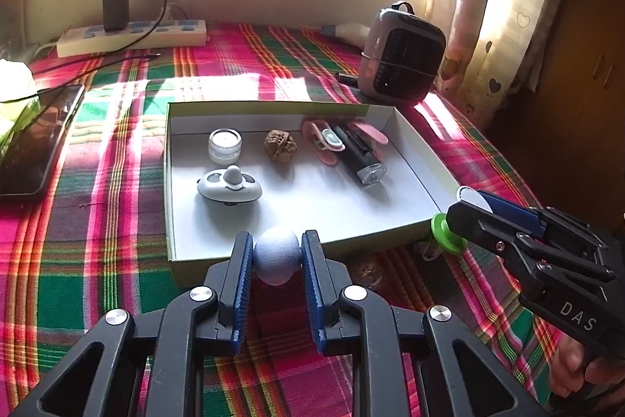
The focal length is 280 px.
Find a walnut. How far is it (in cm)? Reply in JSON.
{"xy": [280, 146], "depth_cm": 22.6}
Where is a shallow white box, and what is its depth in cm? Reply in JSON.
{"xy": [305, 194], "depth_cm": 22.4}
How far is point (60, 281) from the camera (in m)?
0.130
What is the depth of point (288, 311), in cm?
15.4
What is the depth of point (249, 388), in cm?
11.7
